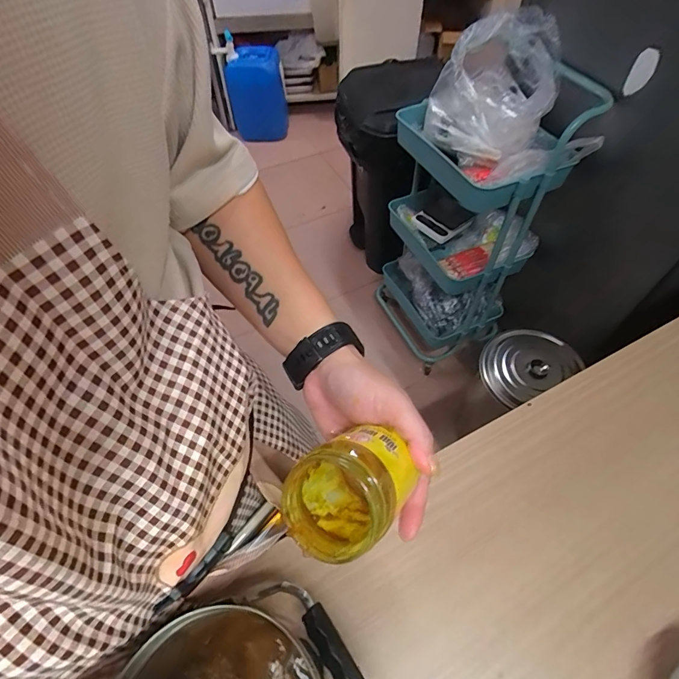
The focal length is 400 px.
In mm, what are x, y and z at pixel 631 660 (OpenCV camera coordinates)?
(257, 283, 353)

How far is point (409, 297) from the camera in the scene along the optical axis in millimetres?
1400

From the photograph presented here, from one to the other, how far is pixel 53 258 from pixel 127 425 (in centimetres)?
9.4

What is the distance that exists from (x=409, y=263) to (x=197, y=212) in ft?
3.50

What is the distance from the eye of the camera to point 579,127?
80.1 centimetres

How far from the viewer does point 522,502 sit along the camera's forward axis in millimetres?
432

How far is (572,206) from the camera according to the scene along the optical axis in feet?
3.60

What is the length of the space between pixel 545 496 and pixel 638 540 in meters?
0.09

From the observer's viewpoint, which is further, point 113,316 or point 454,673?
point 454,673

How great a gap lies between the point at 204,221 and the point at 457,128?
84.5 centimetres

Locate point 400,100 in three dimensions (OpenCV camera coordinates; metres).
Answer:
(0.190, -0.742, 1.243)

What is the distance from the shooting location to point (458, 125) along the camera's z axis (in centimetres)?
95.4

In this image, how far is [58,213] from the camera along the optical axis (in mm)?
168

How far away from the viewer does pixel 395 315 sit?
155.3 cm

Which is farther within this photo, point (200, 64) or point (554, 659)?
point (554, 659)

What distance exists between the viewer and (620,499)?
0.43 m

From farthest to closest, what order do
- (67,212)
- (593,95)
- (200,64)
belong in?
(593,95), (200,64), (67,212)

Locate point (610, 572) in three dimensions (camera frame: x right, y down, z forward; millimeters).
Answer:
(266, 228, 392)

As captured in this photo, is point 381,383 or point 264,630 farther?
point 264,630

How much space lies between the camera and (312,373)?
0.33m

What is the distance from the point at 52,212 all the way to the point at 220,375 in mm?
147

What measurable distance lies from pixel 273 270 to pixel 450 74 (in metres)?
0.91

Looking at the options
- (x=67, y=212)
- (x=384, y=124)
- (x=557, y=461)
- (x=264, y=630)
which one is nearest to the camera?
(x=67, y=212)
